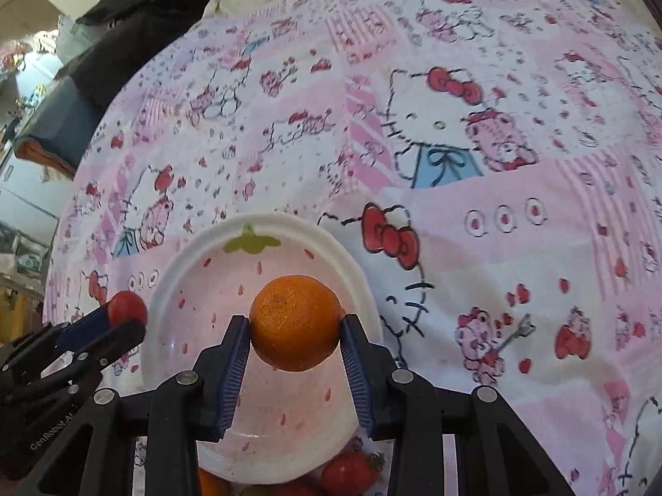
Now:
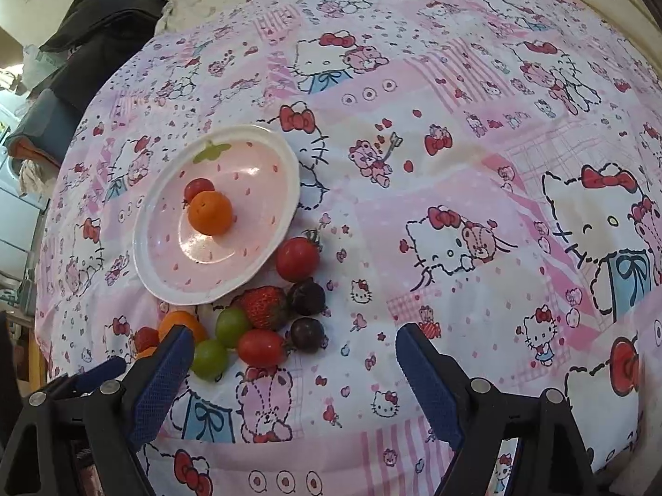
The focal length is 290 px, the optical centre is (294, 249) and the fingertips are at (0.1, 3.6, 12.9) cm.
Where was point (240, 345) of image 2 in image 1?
out of view
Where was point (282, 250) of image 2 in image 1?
[333, 467]
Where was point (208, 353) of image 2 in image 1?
out of view
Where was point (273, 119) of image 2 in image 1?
[352, 220]
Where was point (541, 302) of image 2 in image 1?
out of view
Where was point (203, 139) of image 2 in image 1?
[241, 218]
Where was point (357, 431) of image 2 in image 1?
out of view
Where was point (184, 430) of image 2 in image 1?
out of view
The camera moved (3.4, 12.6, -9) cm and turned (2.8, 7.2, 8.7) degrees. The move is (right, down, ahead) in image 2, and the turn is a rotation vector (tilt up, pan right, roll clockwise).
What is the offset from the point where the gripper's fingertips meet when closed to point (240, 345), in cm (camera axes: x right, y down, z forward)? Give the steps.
In image 1: out of view, so can't triangulate
Depth ≈ 19.3 cm
Right of the camera ≈ -3.8 cm
Down from the camera ≈ 6.7 cm
Offset = (right, down, depth) - fingertips = (-3.8, 6.7, 19.3) - (0.1, 3.6, 12.9) = (-3.9, 3.1, 6.4) cm
Between the fingers? no
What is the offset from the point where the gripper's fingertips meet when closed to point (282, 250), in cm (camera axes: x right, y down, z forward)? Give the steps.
In image 1: (333, 467)
Lens distortion: too large to triangulate
Depth ≈ 21.5 cm
Right of the camera = (x - centre x) × depth / focal length = (282 - 294) × 21.5 / 290 = -0.9 cm
Down from the camera = (y - centre y) × depth / focal length = (250 - 249) × 21.5 / 290 = 0.1 cm
Offset = (right, down, depth) - fingertips = (-0.9, 0.1, 21.5) - (0.1, 3.6, 12.9) = (-1.0, -3.5, 8.6) cm
Between the fingers? no
